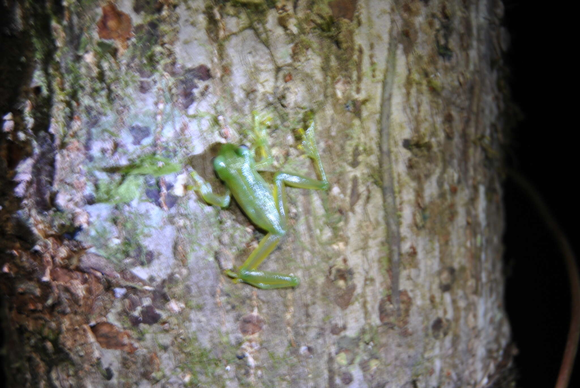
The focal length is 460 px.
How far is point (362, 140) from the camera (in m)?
0.135
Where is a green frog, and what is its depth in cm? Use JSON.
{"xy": [261, 198], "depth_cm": 13.4}
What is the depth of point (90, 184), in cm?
12.4
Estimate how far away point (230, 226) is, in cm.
13.1
